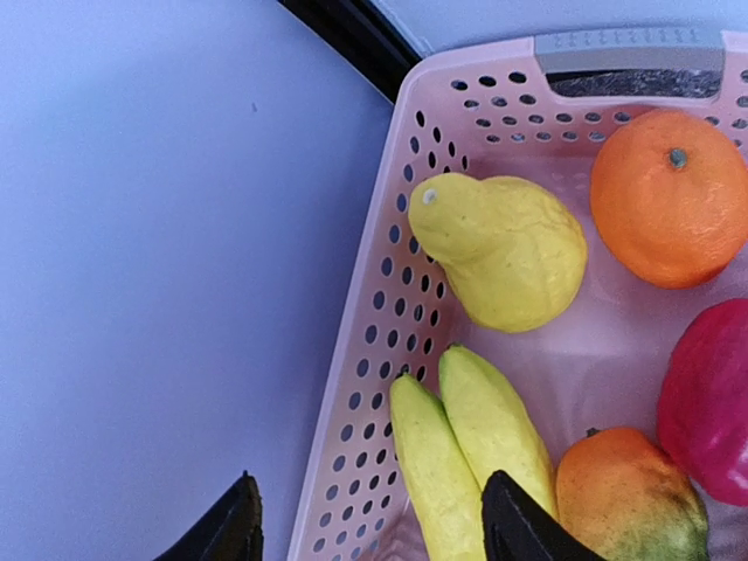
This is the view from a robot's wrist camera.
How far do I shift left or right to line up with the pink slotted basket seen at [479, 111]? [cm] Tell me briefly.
It comes to 5.6 cm right.

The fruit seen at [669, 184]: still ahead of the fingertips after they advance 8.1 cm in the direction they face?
No

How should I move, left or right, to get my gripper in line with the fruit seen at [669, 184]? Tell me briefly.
Right!

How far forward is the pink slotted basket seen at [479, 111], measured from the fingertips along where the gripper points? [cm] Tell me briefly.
Around 14.3 cm forward.

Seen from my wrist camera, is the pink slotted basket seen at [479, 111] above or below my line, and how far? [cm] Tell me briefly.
9.1 cm up in the wrist view.

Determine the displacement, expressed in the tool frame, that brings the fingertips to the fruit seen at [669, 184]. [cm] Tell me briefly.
You'd move 10.5 cm right, 7.4 cm up and 5.3 cm forward.

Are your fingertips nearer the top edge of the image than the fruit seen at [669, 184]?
No.

